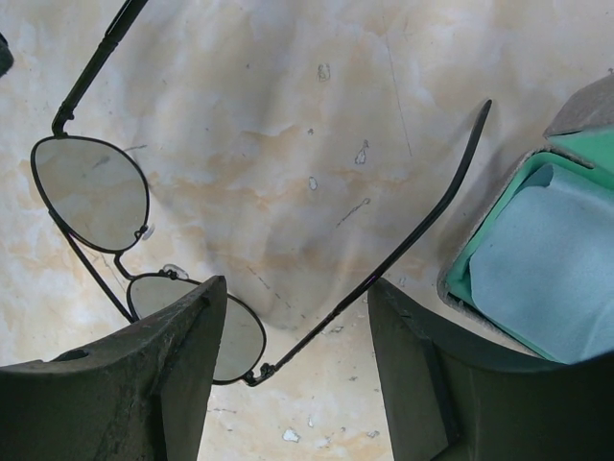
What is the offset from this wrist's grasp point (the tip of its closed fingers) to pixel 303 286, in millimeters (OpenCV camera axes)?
(2, 5, 28)

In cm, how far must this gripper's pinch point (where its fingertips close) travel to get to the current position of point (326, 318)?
3.6

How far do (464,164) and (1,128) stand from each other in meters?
0.26

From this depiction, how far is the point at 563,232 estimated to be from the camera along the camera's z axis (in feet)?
0.43

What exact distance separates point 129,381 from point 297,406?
14.0 centimetres

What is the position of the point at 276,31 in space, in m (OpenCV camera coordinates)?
(-0.013, -0.088, 0.163)

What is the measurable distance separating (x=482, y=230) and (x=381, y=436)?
0.11 meters

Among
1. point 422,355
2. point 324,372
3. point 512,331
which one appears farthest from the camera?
point 324,372

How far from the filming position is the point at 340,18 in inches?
6.05

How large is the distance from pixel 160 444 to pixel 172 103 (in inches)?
6.10

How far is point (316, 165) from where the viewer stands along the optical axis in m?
0.17

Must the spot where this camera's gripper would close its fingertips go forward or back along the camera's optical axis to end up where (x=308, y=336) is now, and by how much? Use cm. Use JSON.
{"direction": "forward", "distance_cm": 3.2}

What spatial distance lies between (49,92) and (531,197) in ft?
0.80

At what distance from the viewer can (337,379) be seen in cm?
18.0

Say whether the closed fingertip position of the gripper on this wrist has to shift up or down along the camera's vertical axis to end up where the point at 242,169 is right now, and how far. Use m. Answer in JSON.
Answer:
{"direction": "up", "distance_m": 0.050}

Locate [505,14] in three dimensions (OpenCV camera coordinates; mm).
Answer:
(72, -80, 136)

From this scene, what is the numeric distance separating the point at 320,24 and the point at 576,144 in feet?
0.35

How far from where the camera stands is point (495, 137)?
14.3cm

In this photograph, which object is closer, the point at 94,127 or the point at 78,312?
the point at 94,127

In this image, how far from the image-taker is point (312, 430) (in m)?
0.19

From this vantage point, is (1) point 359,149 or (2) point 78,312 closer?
(1) point 359,149

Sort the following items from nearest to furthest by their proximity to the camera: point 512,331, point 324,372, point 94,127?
point 512,331
point 324,372
point 94,127

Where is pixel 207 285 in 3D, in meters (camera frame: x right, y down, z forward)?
(-0.034, 0.018, 0.129)

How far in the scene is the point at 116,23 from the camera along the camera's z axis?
0.604 ft

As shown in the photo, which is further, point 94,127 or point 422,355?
point 94,127

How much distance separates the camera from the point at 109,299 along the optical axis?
0.713 ft

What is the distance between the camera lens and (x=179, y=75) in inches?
7.11
